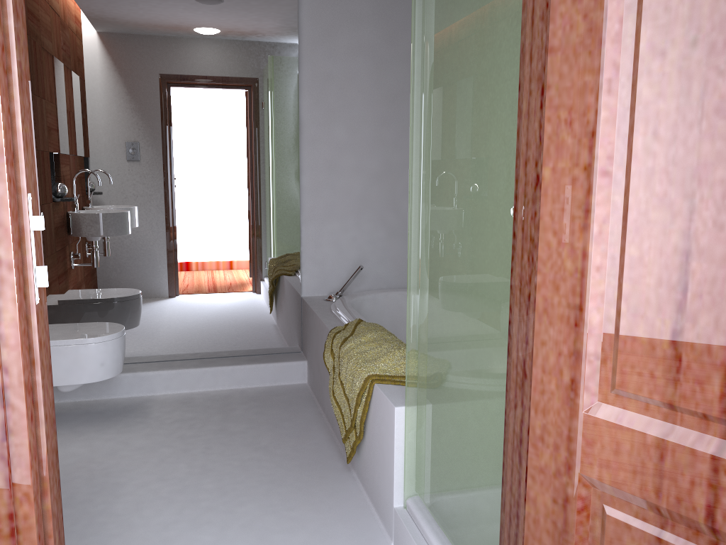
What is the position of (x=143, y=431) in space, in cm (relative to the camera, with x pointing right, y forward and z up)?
(-99, 283, -71)

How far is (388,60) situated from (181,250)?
1550 mm

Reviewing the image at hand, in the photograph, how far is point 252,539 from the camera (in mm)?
1996

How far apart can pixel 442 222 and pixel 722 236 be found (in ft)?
3.15

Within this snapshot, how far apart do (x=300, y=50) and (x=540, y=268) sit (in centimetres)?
282

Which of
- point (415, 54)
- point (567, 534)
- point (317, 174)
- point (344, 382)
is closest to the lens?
point (567, 534)

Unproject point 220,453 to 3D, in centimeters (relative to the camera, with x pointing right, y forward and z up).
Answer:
(-59, 260, -75)

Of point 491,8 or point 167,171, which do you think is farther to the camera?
point 167,171

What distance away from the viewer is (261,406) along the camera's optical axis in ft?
10.3

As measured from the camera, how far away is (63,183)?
317cm

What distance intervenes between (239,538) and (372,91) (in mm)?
2441

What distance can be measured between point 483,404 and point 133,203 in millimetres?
2436

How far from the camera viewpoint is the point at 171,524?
2.08 m

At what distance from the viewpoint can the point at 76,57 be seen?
3.10m

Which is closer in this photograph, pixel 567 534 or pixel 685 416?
pixel 685 416

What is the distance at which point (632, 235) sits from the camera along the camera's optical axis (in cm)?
79

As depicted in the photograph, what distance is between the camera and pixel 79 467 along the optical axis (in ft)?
8.13

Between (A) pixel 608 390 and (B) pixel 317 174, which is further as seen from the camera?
(B) pixel 317 174

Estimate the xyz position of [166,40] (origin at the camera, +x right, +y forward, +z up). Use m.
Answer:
(-0.99, 3.19, 1.17)

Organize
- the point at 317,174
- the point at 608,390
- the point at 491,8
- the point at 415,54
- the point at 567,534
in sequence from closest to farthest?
the point at 608,390 < the point at 567,534 < the point at 491,8 < the point at 415,54 < the point at 317,174

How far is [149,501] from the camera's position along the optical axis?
2.22 m

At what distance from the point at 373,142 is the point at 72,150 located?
1578mm

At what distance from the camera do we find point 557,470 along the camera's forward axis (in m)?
0.91
